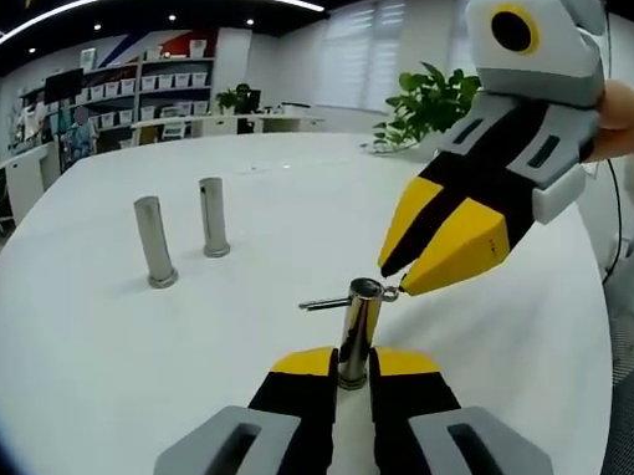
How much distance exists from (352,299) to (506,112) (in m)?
0.126

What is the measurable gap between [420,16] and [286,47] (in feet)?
10.132

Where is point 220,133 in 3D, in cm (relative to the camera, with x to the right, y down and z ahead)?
(-106.3, -109.8, 255.4)

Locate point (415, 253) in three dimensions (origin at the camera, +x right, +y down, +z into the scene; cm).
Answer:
(4.5, 0.7, 11.4)

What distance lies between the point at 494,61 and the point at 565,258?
1.137 ft

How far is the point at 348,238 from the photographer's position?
0.270 m

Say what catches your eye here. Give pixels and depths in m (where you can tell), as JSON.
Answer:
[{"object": "metal pin", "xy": [357, 325], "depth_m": 0.104}, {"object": "cotter pin", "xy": [328, 300]}]

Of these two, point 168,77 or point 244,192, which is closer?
point 244,192

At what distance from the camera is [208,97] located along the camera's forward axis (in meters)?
4.106

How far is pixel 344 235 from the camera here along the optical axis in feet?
0.898

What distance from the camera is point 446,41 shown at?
1.980 m

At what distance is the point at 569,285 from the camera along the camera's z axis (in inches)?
7.87

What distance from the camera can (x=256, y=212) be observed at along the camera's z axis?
310mm

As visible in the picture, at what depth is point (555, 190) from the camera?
0.240ft

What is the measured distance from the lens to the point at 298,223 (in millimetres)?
291

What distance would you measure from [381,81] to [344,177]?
3.049 m

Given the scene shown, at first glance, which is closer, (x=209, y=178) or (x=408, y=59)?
(x=209, y=178)

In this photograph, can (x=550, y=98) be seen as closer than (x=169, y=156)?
Yes
